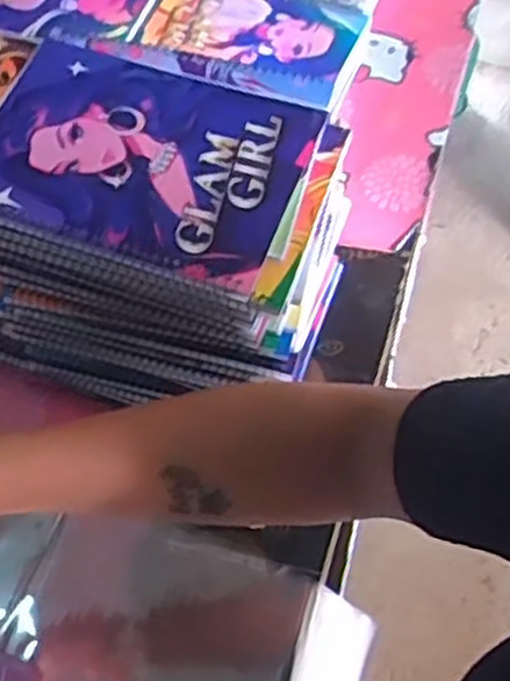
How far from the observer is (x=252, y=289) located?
1.650ft

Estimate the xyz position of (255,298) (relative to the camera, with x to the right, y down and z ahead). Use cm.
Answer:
(0.0, -2.4, 50.7)

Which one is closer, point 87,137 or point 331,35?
point 87,137

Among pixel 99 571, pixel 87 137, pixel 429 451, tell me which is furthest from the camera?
pixel 99 571

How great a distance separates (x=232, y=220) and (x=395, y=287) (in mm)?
301

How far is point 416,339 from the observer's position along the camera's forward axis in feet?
6.066

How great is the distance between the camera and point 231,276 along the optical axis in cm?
50.0

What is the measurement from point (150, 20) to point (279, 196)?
0.458 meters

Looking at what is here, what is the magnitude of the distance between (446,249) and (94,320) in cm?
156.2

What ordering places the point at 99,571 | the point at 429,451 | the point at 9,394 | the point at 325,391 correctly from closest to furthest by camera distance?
the point at 429,451 → the point at 325,391 → the point at 9,394 → the point at 99,571

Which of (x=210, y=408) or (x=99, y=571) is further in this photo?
(x=99, y=571)

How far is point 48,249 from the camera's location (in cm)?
52.8

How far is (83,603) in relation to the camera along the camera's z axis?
78.4cm

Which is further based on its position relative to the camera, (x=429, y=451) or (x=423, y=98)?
(x=423, y=98)

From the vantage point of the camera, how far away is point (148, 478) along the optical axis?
437 millimetres

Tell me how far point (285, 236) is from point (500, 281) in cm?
157.0

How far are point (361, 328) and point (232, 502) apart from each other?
34.7cm

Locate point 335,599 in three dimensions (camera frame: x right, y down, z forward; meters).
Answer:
(0.060, 0.195, 0.647)

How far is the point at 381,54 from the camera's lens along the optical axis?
951 mm

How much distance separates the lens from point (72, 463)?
42.7 cm

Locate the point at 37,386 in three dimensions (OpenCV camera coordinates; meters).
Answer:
(-0.179, 0.038, 0.704)

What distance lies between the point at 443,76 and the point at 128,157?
0.518 m

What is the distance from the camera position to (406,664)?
146.7 centimetres
